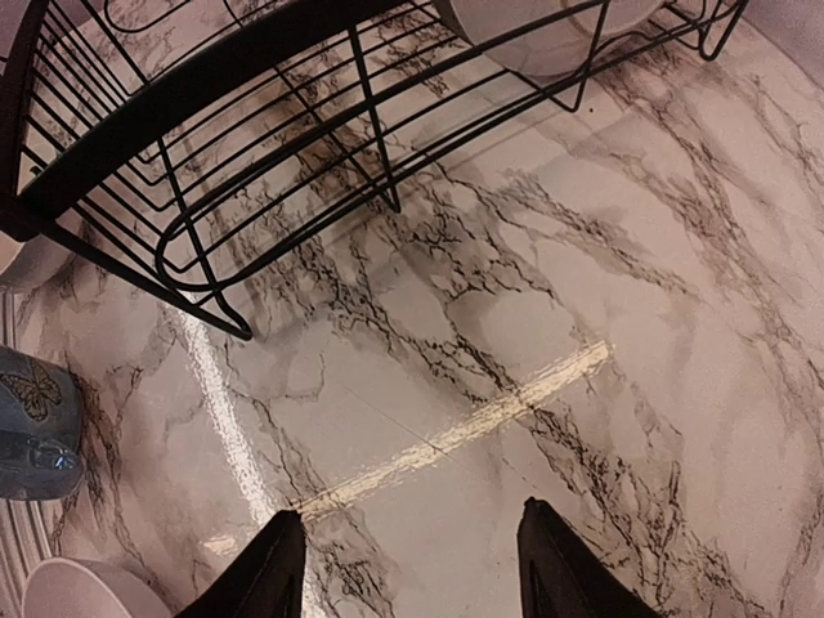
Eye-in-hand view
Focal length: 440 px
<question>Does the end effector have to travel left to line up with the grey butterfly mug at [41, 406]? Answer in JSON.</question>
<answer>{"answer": true}</answer>
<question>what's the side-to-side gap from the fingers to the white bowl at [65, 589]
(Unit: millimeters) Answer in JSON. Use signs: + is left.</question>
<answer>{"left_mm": 191}</answer>
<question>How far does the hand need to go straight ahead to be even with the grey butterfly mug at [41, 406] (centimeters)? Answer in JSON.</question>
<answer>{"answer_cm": 8.8}</answer>
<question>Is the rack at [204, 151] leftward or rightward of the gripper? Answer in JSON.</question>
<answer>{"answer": "left"}</answer>
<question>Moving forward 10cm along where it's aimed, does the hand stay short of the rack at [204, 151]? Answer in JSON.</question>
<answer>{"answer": true}</answer>
